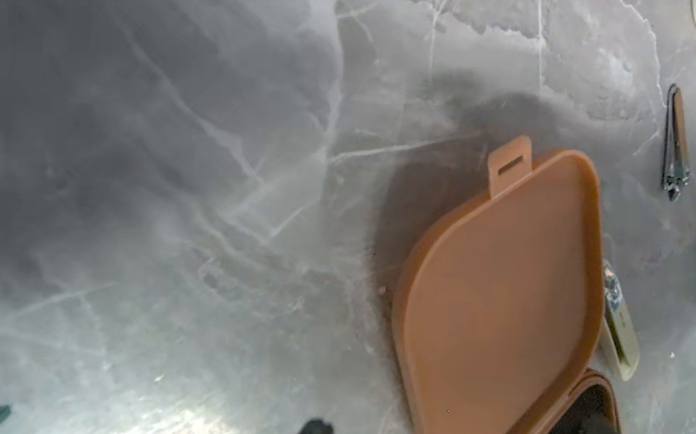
The distance from the camera to point (629, 167) is 25.0 centimetres.
Relative to the camera, point (20, 331) sits at a depth of 13.4 centimetres.
Between point (446, 47) and point (275, 58), the one lying at greater depth is point (446, 47).
From the viewpoint of this photo, point (309, 7) is 14.8 centimetres away.
The estimated depth of point (268, 133) from the camera is 15.0 centimetres.
